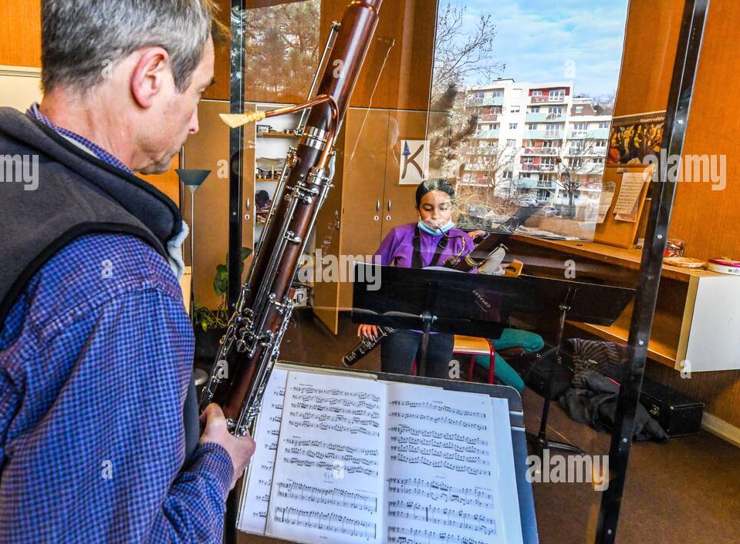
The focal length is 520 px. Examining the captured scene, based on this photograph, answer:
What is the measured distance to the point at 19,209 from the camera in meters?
0.57

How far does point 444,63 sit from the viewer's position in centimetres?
225

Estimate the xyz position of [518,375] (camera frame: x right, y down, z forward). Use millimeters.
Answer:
(951, 674, 3343)

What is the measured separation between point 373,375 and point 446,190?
3.97 ft

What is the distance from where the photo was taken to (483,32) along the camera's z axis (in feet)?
6.89

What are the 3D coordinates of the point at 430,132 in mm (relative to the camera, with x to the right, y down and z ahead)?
(274, -635, 2442)

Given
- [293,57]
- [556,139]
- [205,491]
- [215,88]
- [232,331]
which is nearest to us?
[205,491]

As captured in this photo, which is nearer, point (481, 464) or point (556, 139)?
point (481, 464)

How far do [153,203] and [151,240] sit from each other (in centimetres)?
8

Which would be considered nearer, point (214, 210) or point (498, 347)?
point (498, 347)

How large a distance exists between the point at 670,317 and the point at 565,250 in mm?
1967

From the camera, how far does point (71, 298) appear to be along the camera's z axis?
525mm

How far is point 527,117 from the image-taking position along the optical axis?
2113mm

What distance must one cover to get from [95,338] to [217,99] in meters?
5.12

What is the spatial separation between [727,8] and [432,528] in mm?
4143

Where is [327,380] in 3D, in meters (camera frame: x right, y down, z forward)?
(-0.11, 0.27, 1.27)

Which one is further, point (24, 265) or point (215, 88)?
point (215, 88)

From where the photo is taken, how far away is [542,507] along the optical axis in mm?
2680

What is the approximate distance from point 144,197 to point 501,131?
173cm

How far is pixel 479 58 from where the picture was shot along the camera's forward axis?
2095 millimetres

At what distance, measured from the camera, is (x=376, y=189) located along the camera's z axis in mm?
2867

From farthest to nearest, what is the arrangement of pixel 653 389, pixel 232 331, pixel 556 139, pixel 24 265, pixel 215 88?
pixel 215 88 > pixel 653 389 > pixel 556 139 > pixel 232 331 > pixel 24 265

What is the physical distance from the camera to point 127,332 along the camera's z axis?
0.54 m
